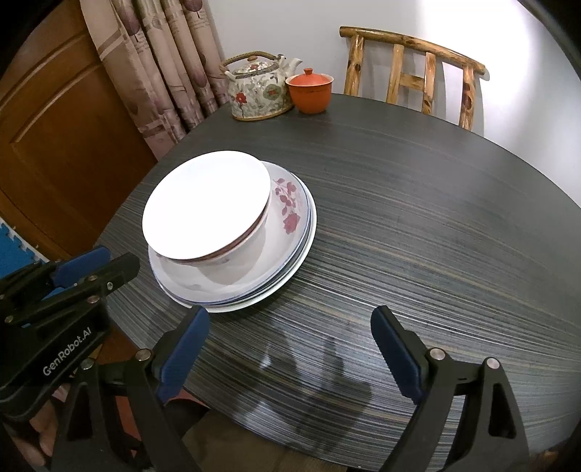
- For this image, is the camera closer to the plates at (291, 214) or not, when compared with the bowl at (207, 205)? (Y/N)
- N
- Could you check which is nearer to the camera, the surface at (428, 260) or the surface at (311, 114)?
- The surface at (428, 260)
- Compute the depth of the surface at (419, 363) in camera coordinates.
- 0.06m
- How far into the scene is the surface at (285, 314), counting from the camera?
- 0.20m
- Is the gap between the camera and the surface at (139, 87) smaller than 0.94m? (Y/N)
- Y
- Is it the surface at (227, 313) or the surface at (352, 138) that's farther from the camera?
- The surface at (352, 138)
